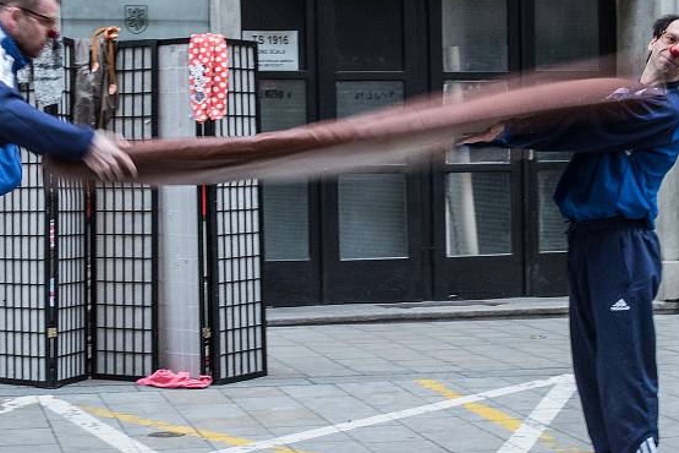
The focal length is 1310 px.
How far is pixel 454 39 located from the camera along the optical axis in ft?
42.7

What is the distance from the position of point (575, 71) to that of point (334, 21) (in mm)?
6957

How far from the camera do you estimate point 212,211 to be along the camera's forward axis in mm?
8794

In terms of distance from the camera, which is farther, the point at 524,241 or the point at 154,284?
the point at 524,241

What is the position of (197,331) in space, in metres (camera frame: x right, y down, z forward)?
(-0.95, 0.70, 8.77)

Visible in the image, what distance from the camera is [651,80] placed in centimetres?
557

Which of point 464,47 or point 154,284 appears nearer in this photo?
point 154,284

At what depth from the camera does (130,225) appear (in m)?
8.94

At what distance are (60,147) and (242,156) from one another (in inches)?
31.1

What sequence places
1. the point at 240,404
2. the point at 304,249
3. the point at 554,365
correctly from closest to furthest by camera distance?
the point at 240,404 < the point at 554,365 < the point at 304,249

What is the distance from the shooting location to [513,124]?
17.8ft

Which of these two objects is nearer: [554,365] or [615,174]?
[615,174]

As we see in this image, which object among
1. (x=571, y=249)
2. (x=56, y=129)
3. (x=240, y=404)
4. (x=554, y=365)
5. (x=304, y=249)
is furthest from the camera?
(x=304, y=249)

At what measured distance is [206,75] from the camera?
8633mm

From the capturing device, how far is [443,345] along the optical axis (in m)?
10.7

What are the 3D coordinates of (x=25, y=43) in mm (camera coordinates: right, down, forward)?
(-1237, -720, 5146)

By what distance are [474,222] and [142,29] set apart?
3795mm

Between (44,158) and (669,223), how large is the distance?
9100 mm

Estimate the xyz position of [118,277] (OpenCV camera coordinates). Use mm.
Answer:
(-1523, 349, 8975)

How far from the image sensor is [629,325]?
5399mm

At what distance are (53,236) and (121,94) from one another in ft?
3.56

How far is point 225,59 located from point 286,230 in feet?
13.1

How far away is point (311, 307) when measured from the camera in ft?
40.8
